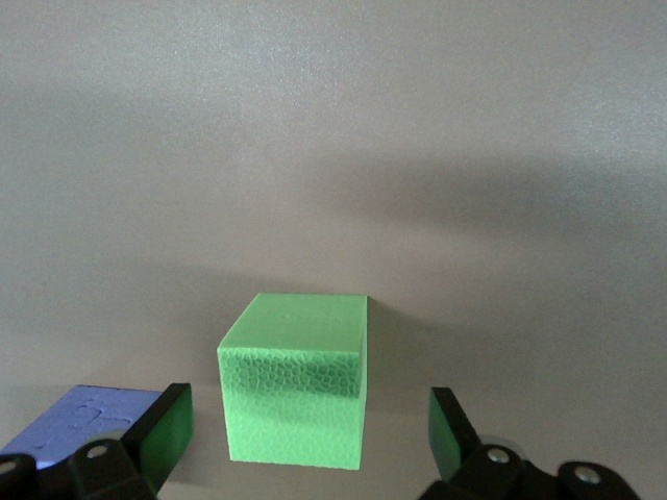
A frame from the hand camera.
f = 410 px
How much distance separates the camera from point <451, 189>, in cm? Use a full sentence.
The distance between the lens and point <451, 189> is 19.5 cm.
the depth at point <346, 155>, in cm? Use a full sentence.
The range from the camera to point <346, 155> is 19.6 cm.
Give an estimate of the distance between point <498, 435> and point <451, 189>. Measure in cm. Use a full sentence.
Measured in 3D, the distance from point <498, 435> to point <451, 189> is 14.8 cm.
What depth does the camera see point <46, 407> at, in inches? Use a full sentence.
Point <46, 407> sits 10.4 in from the camera.
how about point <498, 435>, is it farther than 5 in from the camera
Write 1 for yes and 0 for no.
1
